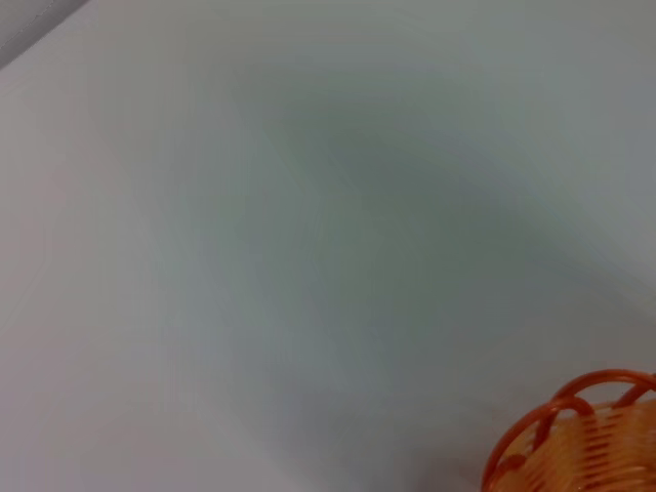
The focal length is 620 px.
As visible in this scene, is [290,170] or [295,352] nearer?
[295,352]

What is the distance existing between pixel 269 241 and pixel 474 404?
0.099 m

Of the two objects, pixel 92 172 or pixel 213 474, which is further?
pixel 92 172

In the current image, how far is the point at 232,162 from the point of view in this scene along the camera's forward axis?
10.51 inches

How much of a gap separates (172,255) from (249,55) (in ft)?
0.347

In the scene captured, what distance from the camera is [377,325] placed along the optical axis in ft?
0.768

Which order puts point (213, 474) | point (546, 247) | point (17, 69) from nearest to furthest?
1. point (213, 474)
2. point (546, 247)
3. point (17, 69)

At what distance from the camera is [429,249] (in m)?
0.247

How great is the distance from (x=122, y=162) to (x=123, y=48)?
0.209ft

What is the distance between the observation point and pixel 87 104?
0.925 feet

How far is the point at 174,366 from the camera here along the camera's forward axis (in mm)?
229

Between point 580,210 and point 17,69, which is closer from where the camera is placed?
point 580,210

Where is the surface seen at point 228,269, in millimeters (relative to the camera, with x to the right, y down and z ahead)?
(-37, 8, 246)

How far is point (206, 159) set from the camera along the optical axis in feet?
0.879

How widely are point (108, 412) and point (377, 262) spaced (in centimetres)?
11.3

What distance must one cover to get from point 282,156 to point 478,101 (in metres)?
0.090

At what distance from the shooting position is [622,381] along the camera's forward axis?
0.222 m

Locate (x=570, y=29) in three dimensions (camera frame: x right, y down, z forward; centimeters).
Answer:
(11.7, -10.3, 29.5)

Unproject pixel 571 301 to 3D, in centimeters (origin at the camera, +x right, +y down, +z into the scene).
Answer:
(9.4, 2.0, 23.7)

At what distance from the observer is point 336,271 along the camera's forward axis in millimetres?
244

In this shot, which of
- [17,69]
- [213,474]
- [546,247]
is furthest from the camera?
[17,69]

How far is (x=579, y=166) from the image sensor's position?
0.262 meters

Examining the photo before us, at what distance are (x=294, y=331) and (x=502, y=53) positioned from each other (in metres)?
0.163
